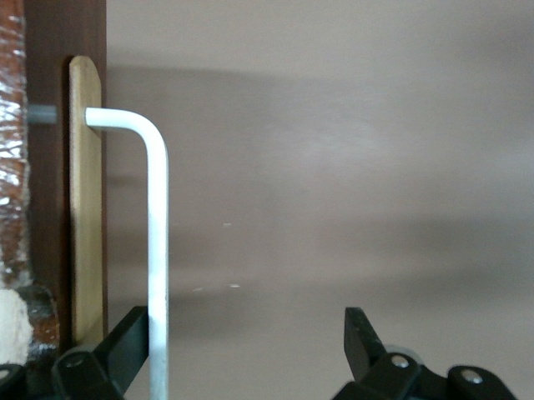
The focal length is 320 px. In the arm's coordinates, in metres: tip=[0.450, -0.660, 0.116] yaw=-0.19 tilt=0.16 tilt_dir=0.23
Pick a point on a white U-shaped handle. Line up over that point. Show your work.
White U-shaped handle: at (106, 118)
Spot straight below the gripper: (237, 270)
Error right in the picture ~ -0.059 m
Error up in the picture ~ 0.099 m
Picture right, in the arm's axes = (cos(yaw), sin(yaw)) = (cos(-0.19), sin(-0.19)) = (0.982, -0.189)
Picture up, in the arm's axes = (-sin(yaw), cos(yaw)) = (0.189, 0.982)
Move = error right * picture right + error up * picture up = -0.059 * (0.982, -0.189) + 0.099 * (0.189, 0.982) = (-0.039, 0.108) m
Target = tip + move = (0.450, -0.660) + (-0.039, 0.108) = (0.411, -0.552) m
Length of the move = sqrt((-0.039)**2 + 0.108**2) = 0.115 m
Already lined up (within 0.02 m)? 0.115 >= 0.02, so no
